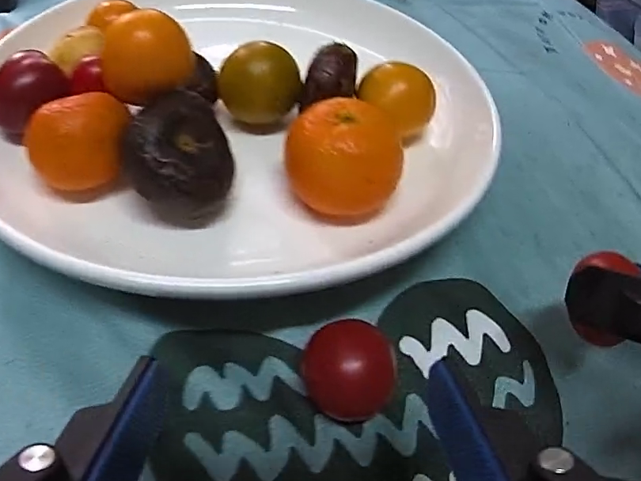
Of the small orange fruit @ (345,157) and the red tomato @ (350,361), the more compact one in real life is the red tomato.
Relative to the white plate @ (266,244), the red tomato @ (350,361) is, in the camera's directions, 2.6 cm to the right, 3.3 cm down and 4.3 cm back.
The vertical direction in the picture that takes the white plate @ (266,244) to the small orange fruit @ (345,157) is up.
